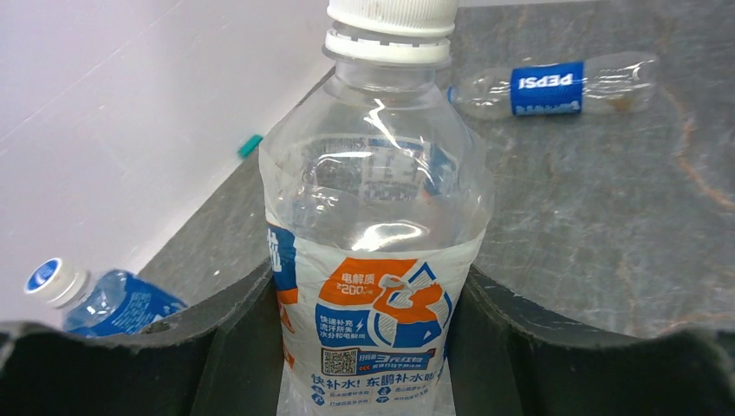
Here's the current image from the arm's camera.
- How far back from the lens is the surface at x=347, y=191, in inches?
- 3.4 in.
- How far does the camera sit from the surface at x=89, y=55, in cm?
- 48.9 cm.
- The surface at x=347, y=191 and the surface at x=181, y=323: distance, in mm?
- 45 mm.
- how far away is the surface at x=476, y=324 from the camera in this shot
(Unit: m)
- 0.094 m.
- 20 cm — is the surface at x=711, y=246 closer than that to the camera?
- No.
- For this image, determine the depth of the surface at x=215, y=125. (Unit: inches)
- 25.1 in.
